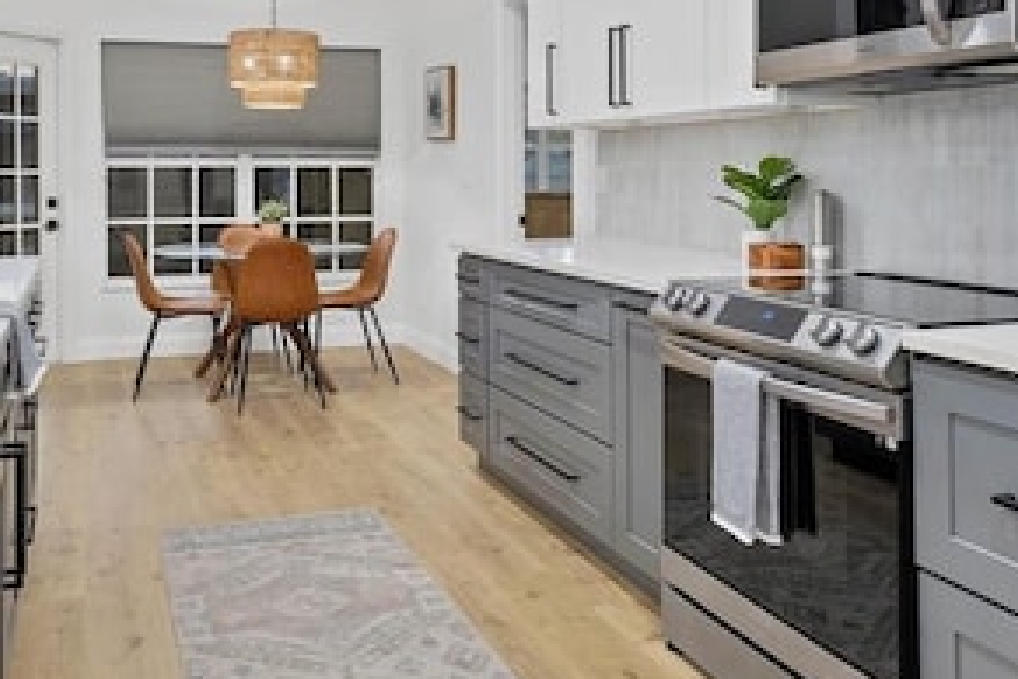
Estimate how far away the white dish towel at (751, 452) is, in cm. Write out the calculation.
Edges: (746, 365), (746, 544)
True size ~ 37.6 cm
Size in pixels = 544 - 365 = 179 px
Focal length ~ 1100 px
Distance = focal length * true size / size in pixels = 1100 * 37.6 / 179 = 231.1 cm
